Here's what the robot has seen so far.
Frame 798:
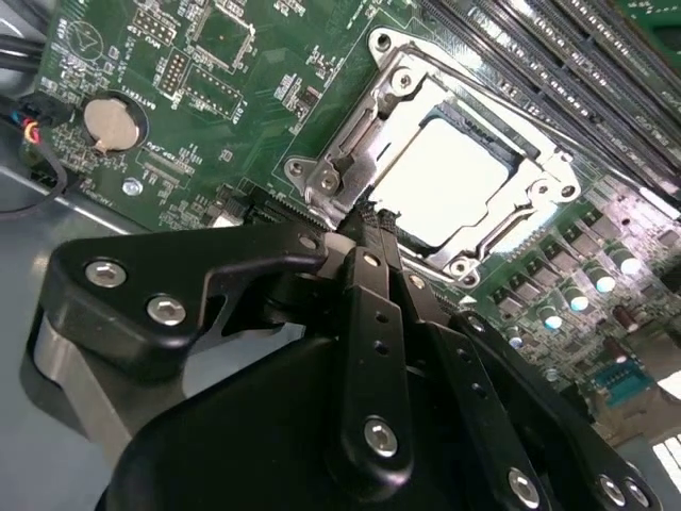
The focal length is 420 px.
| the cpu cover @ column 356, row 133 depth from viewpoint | 0.153 meters |
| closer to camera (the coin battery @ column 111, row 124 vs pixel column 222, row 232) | pixel column 222, row 232 |
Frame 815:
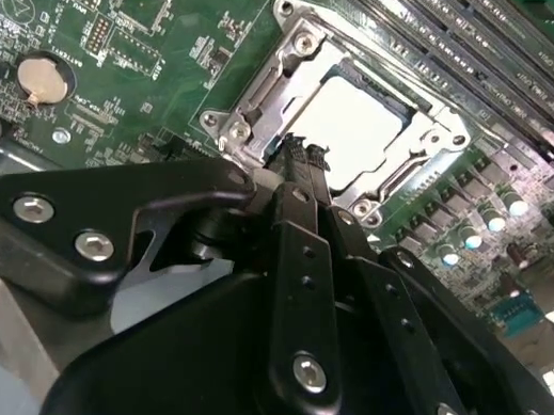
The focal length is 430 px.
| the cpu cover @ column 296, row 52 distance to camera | 0.159 meters |
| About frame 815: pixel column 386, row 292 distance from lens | 0.093 meters |
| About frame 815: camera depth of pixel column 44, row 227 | 0.068 meters |
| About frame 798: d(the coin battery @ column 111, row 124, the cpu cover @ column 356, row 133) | 0.091 meters |
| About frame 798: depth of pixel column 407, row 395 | 0.073 meters |
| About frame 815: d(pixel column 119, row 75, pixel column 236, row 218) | 0.101 meters |
